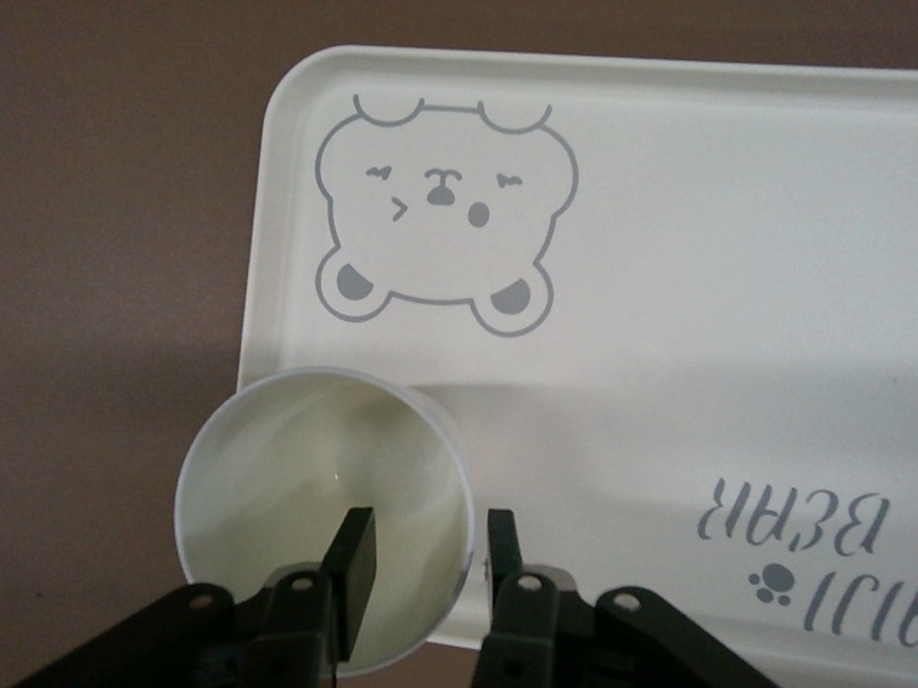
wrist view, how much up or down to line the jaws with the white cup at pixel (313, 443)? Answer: up 2.5 cm
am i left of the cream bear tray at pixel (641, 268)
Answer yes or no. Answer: yes
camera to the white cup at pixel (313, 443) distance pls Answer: 20.0 cm
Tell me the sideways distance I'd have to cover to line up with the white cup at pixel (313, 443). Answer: left 4.4 cm
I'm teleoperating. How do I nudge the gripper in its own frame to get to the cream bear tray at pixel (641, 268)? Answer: right 7.7 cm; up 8.9 cm; forward 5.3 cm
